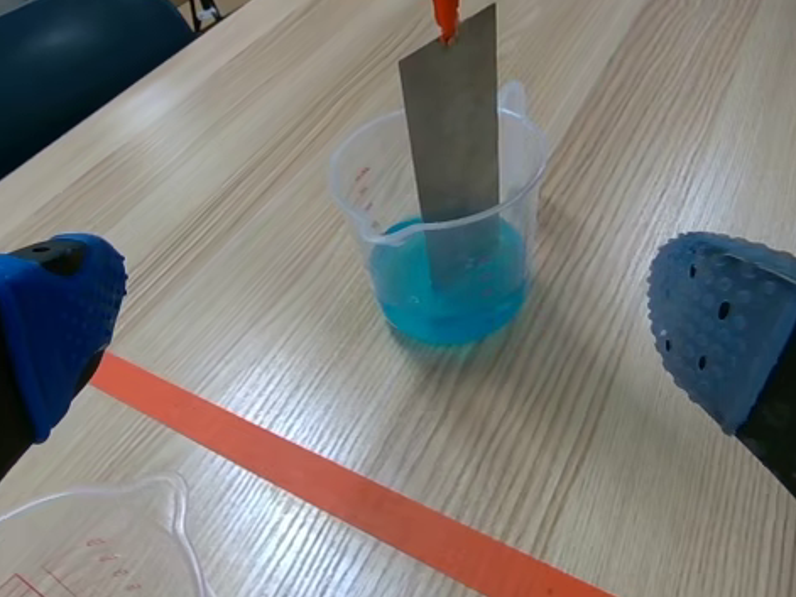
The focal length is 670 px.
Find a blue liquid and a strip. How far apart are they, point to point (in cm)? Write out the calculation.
Blue liquid: pixel (485, 293), depth ≈ 29.1 cm
Strip: pixel (511, 577), depth ≈ 23.3 cm
Difference in the image plane ≈ 9.6 cm
Depth difference = 29.1 - 23.3 = 5.8 cm
Straight-line distance = √(difference in the image plane² + depth difference²) = √(9.6² + 5.8²) = 11.2 cm
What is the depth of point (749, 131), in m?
0.387
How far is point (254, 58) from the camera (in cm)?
61.2
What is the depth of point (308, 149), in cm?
47.5
